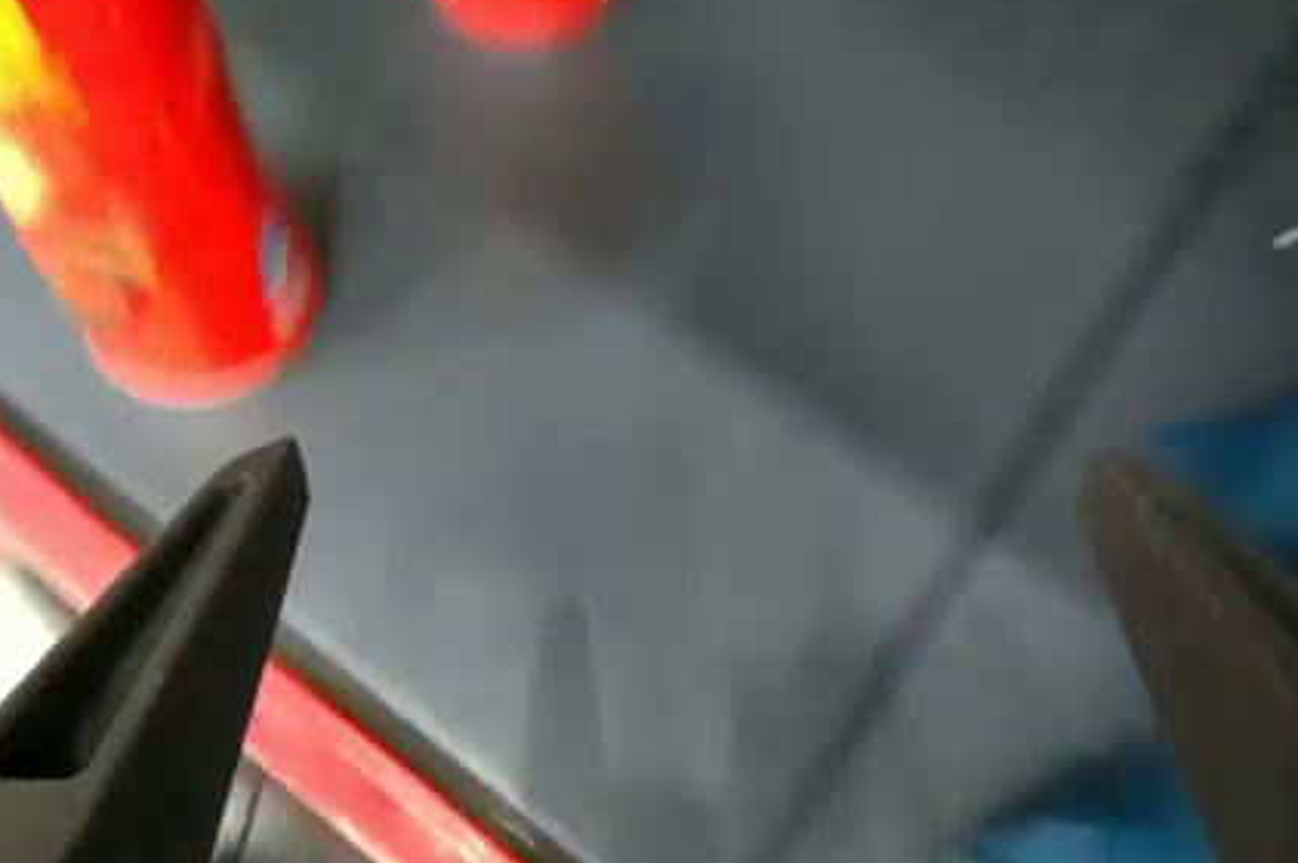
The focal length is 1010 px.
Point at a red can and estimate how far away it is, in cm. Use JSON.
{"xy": [66, 44], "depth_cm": 16.9}
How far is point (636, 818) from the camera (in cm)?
24.1
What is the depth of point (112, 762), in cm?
7.6
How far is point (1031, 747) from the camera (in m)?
0.259
